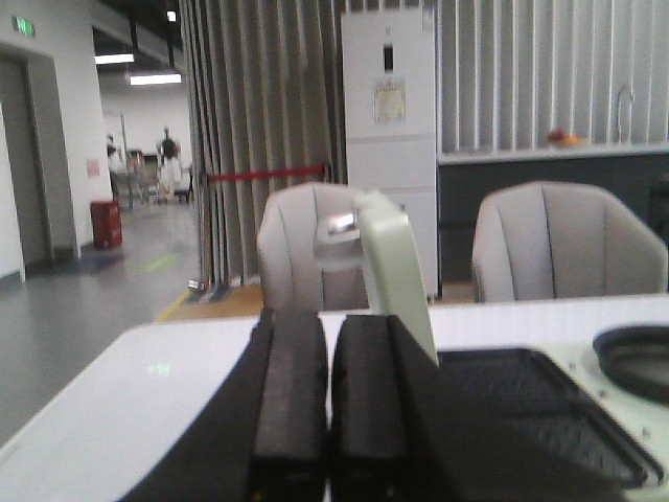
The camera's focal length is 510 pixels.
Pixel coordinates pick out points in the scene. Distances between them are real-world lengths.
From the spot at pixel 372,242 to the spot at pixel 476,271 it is 1.025 meters.
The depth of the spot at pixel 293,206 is 1.733 meters.
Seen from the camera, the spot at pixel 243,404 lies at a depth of 0.079 meters.
